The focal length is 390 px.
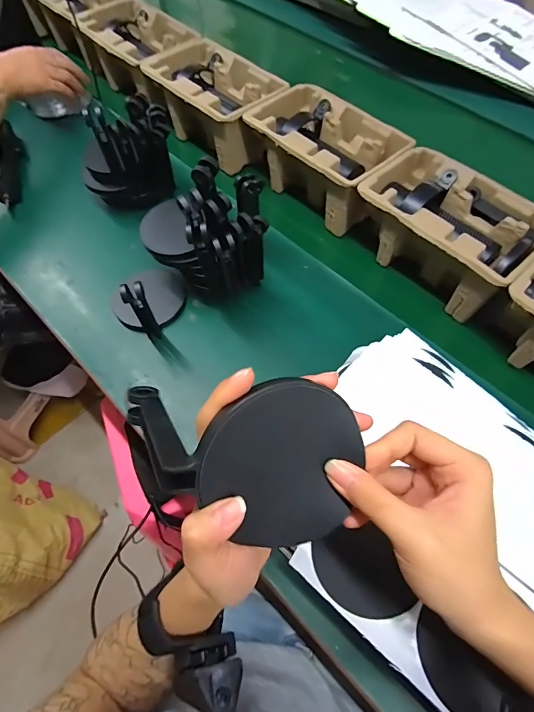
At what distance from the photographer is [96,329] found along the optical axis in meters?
0.55

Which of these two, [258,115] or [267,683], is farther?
[258,115]

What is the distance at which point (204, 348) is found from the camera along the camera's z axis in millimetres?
534

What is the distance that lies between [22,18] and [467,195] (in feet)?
2.93

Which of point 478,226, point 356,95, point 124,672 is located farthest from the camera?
point 356,95

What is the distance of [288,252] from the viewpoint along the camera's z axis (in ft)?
1.90

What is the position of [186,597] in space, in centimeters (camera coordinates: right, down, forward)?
(-5.7, 17.1, 27.9)

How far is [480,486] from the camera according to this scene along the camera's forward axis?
21.6cm

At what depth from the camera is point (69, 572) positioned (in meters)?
1.03

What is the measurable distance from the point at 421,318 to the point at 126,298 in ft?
1.33

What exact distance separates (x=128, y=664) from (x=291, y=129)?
66.1 cm

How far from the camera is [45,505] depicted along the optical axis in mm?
1031

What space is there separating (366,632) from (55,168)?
82.8cm

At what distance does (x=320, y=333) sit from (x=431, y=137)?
844 millimetres

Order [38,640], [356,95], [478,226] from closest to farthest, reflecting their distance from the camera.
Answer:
[478,226] → [38,640] → [356,95]

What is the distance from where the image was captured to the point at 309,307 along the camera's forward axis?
56.2 centimetres

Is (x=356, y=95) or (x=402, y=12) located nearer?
(x=402, y=12)

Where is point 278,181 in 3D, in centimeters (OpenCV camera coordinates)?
(1.9, -28.5, 64.4)

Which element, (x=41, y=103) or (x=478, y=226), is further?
(x=41, y=103)

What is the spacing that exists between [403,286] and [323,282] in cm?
12.0

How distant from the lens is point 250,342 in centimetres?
54.3

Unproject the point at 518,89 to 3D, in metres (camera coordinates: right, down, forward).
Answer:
(0.493, -0.523, 0.771)

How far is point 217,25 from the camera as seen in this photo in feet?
5.96
